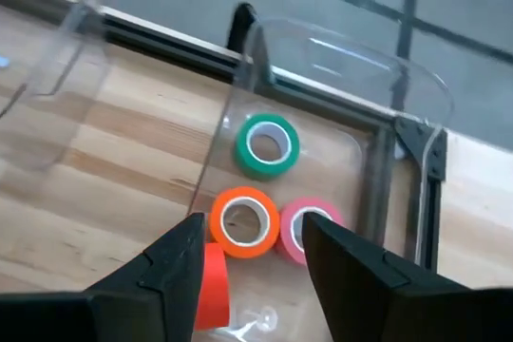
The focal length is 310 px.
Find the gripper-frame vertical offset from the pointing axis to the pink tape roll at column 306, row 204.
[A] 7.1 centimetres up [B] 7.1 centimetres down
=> [B] 7.1 centimetres down
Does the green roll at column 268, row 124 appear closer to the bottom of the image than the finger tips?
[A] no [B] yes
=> [A] no
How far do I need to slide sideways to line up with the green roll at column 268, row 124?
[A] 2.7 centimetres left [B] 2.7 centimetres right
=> [B] 2.7 centimetres right
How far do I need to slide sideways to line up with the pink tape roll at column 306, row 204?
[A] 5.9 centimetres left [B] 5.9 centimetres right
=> [B] 5.9 centimetres right
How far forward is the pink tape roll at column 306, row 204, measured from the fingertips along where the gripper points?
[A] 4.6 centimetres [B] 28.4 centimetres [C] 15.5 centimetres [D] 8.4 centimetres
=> [C] 15.5 centimetres
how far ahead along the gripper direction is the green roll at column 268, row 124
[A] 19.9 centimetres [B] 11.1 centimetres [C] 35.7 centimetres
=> [A] 19.9 centimetres
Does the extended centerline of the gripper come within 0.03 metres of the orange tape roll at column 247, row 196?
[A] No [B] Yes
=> [A] No
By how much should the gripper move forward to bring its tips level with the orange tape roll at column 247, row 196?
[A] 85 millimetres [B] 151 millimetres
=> [B] 151 millimetres
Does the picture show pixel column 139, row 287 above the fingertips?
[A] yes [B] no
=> [B] no
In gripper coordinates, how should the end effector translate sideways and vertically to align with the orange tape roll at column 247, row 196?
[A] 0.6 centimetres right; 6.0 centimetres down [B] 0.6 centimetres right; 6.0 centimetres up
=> [A] 0.6 centimetres right; 6.0 centimetres down
